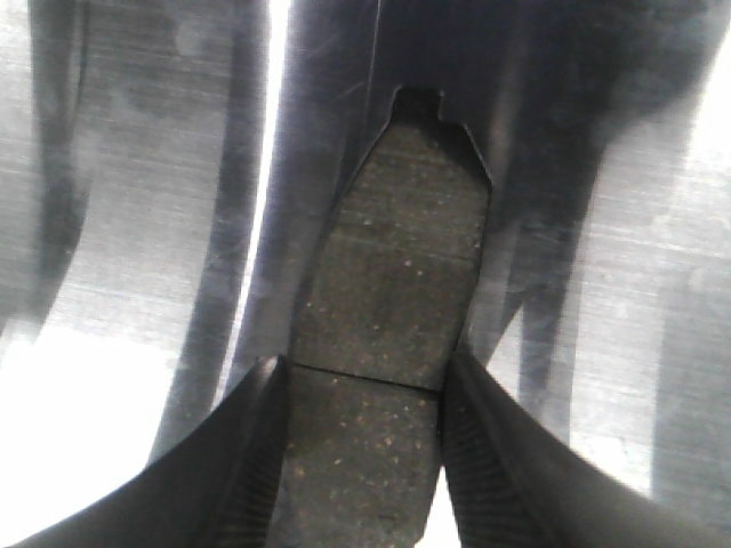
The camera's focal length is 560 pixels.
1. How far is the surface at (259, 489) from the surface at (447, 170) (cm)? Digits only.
6.6
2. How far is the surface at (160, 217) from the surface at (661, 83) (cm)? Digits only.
11.7
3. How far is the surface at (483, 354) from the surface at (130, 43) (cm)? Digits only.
11.0
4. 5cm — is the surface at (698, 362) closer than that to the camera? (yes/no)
No
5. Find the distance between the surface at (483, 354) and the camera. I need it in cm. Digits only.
13.6
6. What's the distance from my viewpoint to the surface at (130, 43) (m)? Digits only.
0.131
